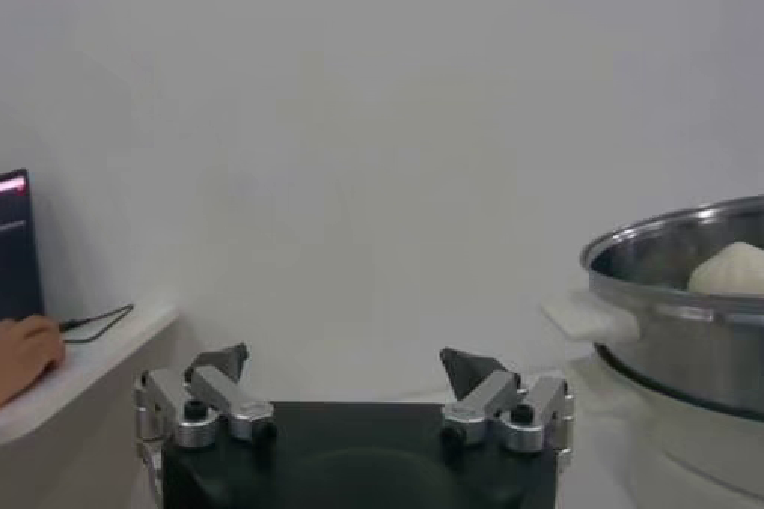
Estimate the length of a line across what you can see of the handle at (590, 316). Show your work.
Real size ~ 6.1 cm
Endpoints: (547, 316), (635, 316)
Size in pixels = 635 - 547 = 88 px
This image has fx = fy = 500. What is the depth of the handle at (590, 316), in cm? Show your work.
Distance = focal length * real size / size in pixels = 500 * 6.1 / 88 = 34.7 cm
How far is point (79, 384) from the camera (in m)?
0.502
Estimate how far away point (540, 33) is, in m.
0.618
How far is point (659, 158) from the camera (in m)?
0.618
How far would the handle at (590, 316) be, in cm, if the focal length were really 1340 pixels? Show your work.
Distance = focal length * real size / size in pixels = 1340 * 6.1 / 88 = 92.9 cm
